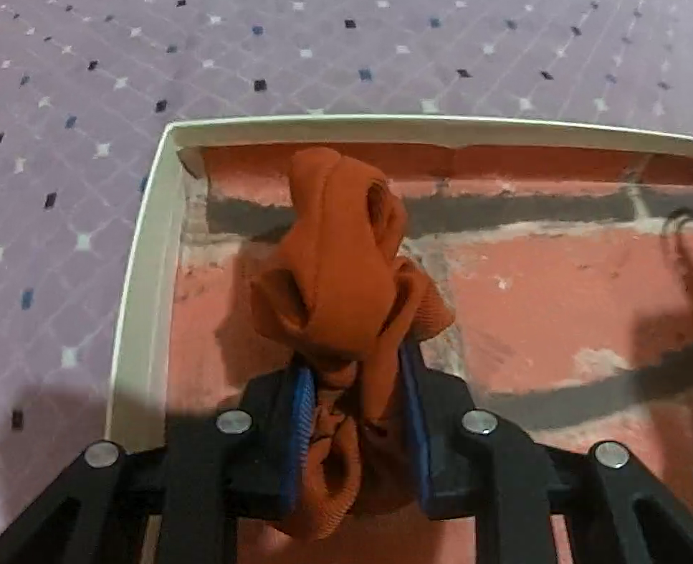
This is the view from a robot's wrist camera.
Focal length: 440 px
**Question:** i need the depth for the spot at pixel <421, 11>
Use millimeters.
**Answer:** The depth is 231 millimeters.

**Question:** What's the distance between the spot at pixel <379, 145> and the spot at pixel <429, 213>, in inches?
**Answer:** 1.3 inches or so.

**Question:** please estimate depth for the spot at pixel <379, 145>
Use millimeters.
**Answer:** The depth is 158 millimeters.

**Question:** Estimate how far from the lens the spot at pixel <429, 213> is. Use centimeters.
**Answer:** It's 16.8 centimeters away.

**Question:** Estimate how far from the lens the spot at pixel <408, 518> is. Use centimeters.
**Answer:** The spot at pixel <408, 518> sits about 12.1 centimeters away.

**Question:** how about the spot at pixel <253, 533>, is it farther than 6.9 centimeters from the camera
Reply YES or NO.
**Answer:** YES

